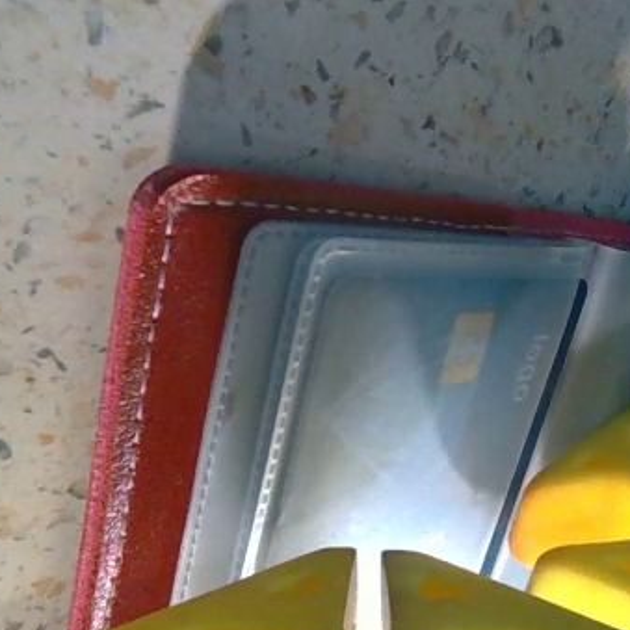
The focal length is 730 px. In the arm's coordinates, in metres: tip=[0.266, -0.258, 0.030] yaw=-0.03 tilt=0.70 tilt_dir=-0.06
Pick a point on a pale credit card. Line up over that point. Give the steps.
Pale credit card: at (396, 417)
Where the gripper would land: (302, 525)
Error right in the image: about 0.017 m
Error up in the image: about 0.012 m
Image right, in the arm's axes = (cos(yaw), sin(yaw)) = (cos(-0.03), sin(-0.03)) = (1.000, -0.030)
Image up, in the arm's axes = (-sin(yaw), cos(yaw)) = (0.030, 1.000)
Move = error right * image right + error up * image up = 0.017 * (1.000, -0.030) + 0.012 * (0.030, 1.000) = (0.017, 0.011) m
Target = tip + move = (0.266, -0.258) + (0.017, 0.011) = (0.283, -0.247) m
Length of the move = sqrt(0.017^2 + 0.011^2) = 0.02025 m
Lined up before the move (within 0.02 m)? 0.02025 >= 0.02, so no
